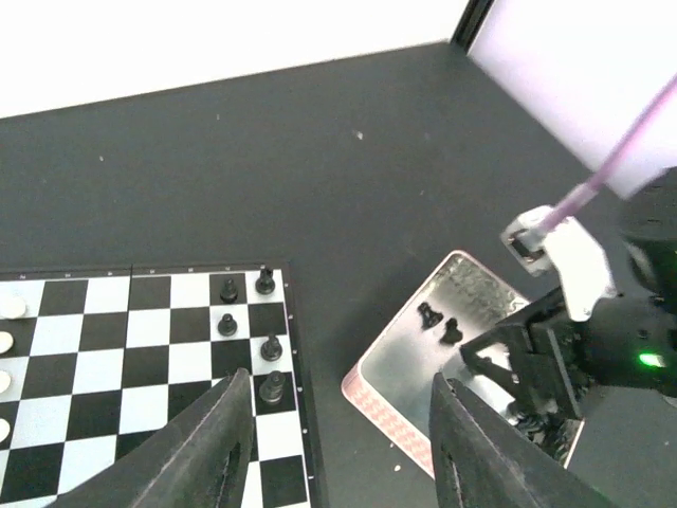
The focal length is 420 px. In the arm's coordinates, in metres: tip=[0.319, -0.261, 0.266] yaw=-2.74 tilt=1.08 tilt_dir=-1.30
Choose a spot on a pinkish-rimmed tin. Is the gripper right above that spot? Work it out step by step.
Pinkish-rimmed tin: pixel (386, 407)
Going straight down, the gripper lands at: (261, 499)
Gap right in the picture ~ 0.082 m
Gap up in the picture ~ 0.061 m
Picture right, in the arm's axes = (cos(yaw), sin(yaw)) = (cos(-2.74), sin(-2.74)) = (-0.920, -0.391)
Picture up, in the arm's axes = (-sin(yaw), cos(yaw)) = (0.391, -0.920)
Move = gap right * picture right + gap up * picture up = 0.082 * (-0.920, -0.391) + 0.061 * (0.391, -0.920) = (-0.052, -0.088) m
New position = tip + move = (0.319, -0.261) + (-0.052, -0.088) = (0.267, -0.349) m
Distance to move = sqrt((-0.052)**2 + (-0.088)**2) = 0.102 m
Lined up (within 0.02 m)? 0.102 >= 0.02, so no
